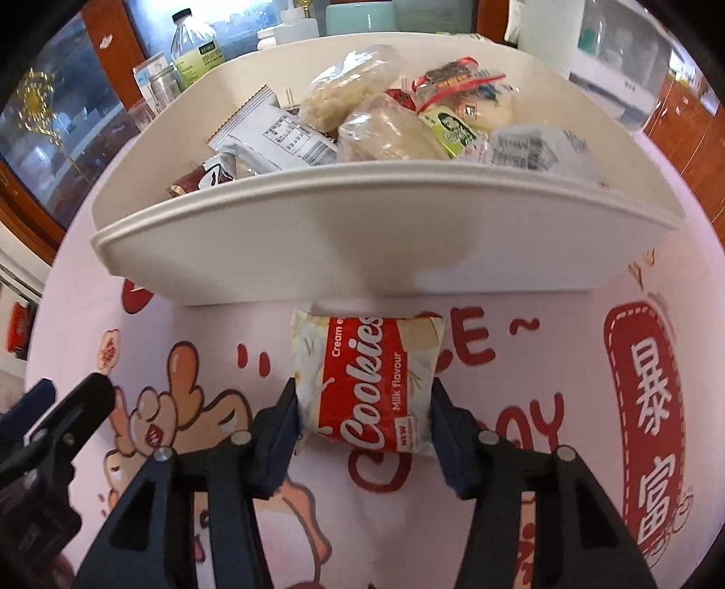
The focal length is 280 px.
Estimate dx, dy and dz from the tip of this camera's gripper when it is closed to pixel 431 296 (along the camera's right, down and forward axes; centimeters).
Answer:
(3.5, -4.4, 1.6)

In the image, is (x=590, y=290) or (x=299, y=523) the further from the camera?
(x=590, y=290)

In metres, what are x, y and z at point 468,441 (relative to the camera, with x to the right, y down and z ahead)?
(0.034, 0.042, 0.078)

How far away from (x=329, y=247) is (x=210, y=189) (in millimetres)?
48

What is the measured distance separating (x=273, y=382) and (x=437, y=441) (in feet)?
0.277

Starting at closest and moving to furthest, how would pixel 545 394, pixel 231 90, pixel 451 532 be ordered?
1. pixel 451 532
2. pixel 545 394
3. pixel 231 90

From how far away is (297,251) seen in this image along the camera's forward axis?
0.100 m

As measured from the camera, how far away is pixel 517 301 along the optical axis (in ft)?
0.462

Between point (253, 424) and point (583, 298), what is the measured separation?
19.4 cm

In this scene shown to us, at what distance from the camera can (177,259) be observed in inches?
3.84

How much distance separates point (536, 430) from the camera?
0.369 ft

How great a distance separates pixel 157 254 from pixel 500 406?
0.173 m

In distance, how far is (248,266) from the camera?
0.358 ft

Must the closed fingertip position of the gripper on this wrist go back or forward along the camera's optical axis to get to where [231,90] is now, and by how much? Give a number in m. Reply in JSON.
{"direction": "forward", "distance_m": 0.065}

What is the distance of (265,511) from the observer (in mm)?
106

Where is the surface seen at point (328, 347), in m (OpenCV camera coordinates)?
(-0.015, 0.015, 0.115)

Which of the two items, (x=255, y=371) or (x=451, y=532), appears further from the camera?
(x=255, y=371)

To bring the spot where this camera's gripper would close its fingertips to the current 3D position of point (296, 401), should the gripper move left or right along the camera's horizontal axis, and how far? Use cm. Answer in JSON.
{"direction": "left", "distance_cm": 2.8}

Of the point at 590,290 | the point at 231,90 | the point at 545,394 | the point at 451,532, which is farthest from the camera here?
the point at 231,90

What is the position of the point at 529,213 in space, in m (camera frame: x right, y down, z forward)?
(0.055, -0.032, 0.075)

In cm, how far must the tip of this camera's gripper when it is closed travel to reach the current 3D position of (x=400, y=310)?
4.4

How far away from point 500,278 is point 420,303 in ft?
0.146

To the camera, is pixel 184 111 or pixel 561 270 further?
pixel 184 111

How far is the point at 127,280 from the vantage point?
17.3 centimetres

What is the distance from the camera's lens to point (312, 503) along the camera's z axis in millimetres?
108

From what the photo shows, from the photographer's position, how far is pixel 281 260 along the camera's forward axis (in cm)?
10.6

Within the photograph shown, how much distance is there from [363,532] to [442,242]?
0.133 metres
